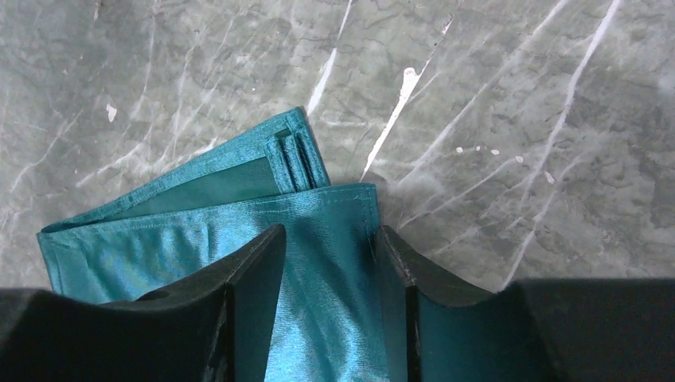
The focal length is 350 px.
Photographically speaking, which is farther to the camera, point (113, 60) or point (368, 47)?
point (113, 60)

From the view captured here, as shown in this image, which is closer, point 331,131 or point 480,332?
point 480,332

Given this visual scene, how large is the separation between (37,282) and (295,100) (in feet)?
0.96

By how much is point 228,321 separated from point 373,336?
0.10 m

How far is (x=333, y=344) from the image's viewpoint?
166mm

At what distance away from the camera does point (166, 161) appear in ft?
0.70

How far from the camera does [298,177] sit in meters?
0.17

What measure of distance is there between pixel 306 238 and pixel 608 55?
0.451 feet

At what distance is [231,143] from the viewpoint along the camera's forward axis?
18.7cm

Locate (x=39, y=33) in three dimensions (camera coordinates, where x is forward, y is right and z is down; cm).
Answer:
(26.8, -23.8, -12.2)

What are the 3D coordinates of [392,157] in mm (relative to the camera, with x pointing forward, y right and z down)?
(150, 21, -14)

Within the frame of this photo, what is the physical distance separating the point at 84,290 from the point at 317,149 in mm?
215

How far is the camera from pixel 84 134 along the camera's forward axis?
0.25 metres

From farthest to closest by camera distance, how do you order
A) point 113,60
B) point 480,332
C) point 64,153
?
1. point 64,153
2. point 113,60
3. point 480,332

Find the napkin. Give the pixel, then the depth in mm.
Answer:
(159, 239), 217 mm

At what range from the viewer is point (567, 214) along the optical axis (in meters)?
0.12

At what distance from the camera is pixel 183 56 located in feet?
0.66

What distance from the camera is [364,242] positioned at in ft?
0.51
